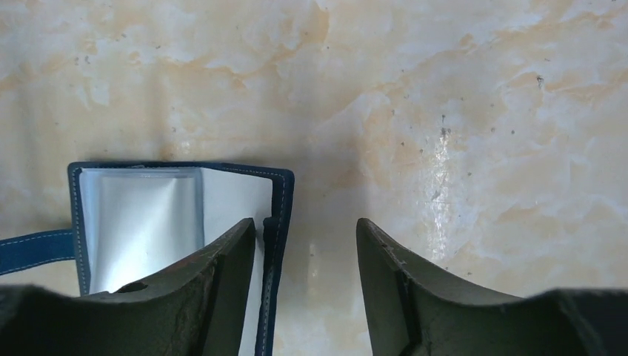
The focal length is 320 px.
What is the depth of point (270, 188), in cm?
16.3
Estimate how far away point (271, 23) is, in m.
0.173
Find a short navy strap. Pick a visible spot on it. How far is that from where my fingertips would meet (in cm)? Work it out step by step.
Where the fingertips would meet: pixel (305, 224), depth ~ 14.9 cm
Short navy strap: pixel (31, 250), depth ~ 19.0 cm
Ahead = object depth - fingertip depth = 19.0 - 14.9 = 4.1 cm
Right of the fingertips ~ -16.6 cm
Down from the fingertips ~ 2.2 cm
Straight-line distance = sqrt(ahead**2 + right**2 + down**2) = sqrt(4.1**2 + (-16.6)**2 + 2.2**2) = 17.2 cm
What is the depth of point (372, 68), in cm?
17.0
